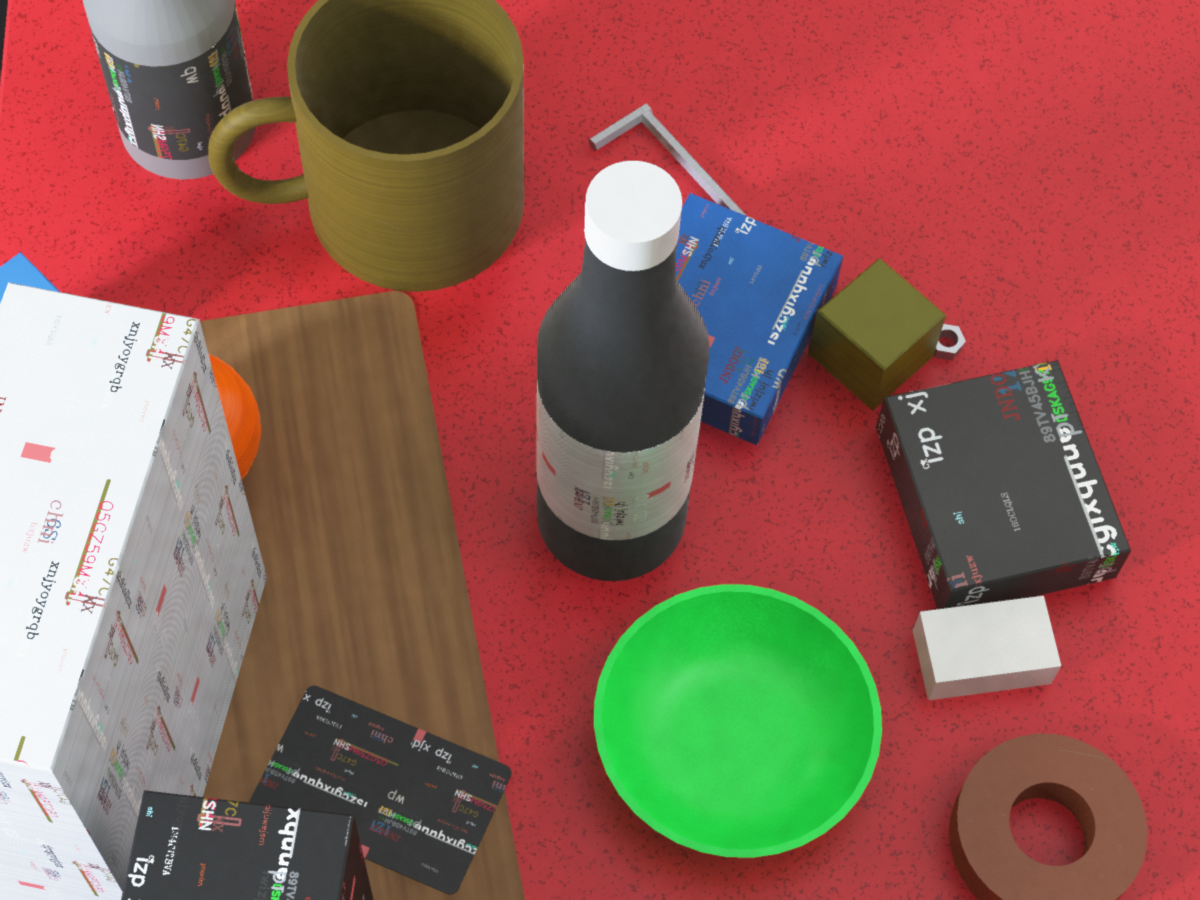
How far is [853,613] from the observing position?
0.91 metres

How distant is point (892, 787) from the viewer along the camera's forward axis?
87.9 cm

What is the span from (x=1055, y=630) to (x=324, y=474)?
29.7cm

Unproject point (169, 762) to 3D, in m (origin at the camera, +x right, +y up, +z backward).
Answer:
(-0.149, -0.108, -0.803)

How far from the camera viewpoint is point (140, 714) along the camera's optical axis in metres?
0.75

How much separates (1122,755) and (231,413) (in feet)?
1.20

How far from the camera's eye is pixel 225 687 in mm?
871

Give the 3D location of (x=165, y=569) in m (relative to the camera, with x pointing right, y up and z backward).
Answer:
(-0.140, -0.038, -0.744)

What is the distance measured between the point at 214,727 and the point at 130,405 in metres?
0.20

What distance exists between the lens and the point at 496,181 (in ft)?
3.04

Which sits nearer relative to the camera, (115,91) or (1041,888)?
(1041,888)

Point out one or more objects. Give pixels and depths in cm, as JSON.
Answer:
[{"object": "mug", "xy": [403, 107], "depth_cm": 100.3}]

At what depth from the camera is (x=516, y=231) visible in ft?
3.23

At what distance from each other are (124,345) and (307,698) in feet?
0.70

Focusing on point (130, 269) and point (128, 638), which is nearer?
point (128, 638)

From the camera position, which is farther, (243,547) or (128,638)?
(243,547)

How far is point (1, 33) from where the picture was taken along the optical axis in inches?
77.62

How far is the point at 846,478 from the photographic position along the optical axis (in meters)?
0.94
